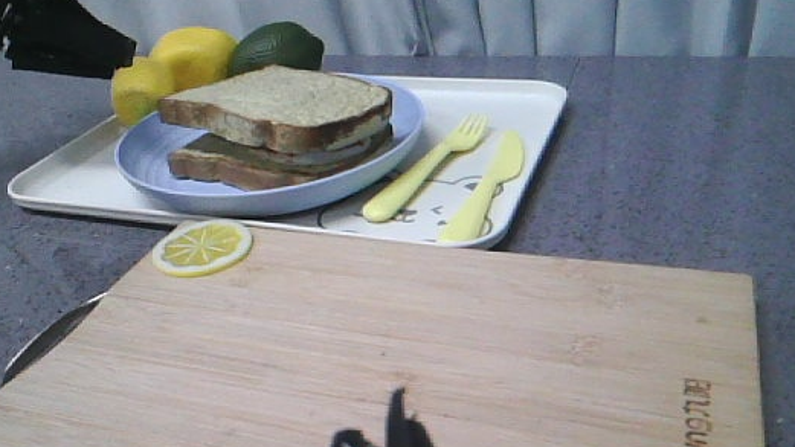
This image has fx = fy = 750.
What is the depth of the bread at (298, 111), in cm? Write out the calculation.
Physical size ~ 15.0 cm
Edges: (176, 93), (386, 124)
Size in the image = sqrt((386 - 176)**2 + (124 - 93)**2) = 212 px
Distance = focal length * physical size / size in the image = 750 * 15.0 / 212 = 53.1 cm
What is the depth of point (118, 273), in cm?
46.9
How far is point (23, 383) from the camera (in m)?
0.360
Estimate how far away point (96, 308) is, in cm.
40.7
